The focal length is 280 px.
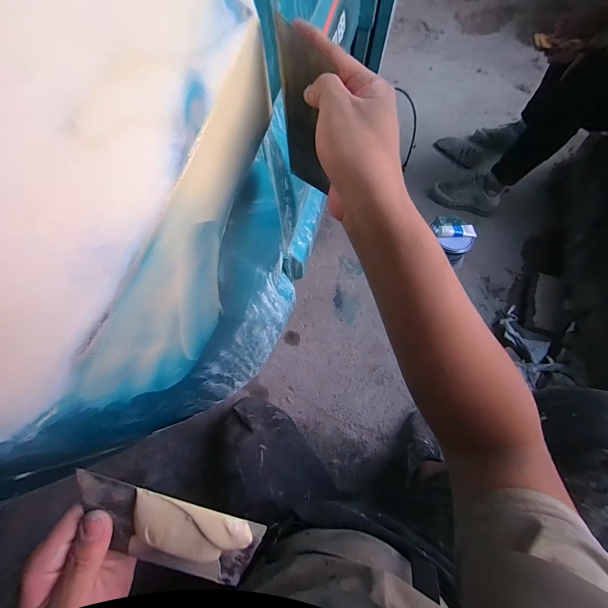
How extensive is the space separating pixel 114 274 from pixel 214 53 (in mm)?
168

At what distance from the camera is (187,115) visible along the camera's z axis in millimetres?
186

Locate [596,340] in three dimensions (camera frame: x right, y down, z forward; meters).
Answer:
(0.971, 0.121, 0.939)

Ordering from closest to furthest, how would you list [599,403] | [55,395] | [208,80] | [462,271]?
[55,395] → [208,80] → [599,403] → [462,271]

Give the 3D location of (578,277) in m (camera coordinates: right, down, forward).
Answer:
(1.057, -0.104, 1.088)

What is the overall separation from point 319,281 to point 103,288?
1.00 m

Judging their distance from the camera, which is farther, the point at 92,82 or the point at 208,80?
the point at 208,80

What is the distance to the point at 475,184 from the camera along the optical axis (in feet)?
3.94

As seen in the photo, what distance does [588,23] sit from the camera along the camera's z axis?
0.95 meters

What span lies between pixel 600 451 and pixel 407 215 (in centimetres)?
43.0

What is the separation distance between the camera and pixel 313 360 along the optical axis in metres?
0.99

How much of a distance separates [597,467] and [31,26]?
62.2 centimetres

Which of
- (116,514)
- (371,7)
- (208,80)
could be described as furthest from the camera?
(371,7)

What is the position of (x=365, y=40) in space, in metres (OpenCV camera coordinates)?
(0.209, -0.889, 0.952)

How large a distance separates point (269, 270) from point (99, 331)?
13.95 inches

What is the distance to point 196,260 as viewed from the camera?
0.760 ft

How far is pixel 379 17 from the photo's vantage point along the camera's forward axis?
3.005 ft

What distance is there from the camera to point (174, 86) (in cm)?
17.4

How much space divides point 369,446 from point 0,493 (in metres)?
0.84

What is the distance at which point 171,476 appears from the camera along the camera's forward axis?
0.86 m

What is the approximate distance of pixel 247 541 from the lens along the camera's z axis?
0.710 ft

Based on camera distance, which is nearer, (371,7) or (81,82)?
(81,82)

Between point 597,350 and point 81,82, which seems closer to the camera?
point 81,82
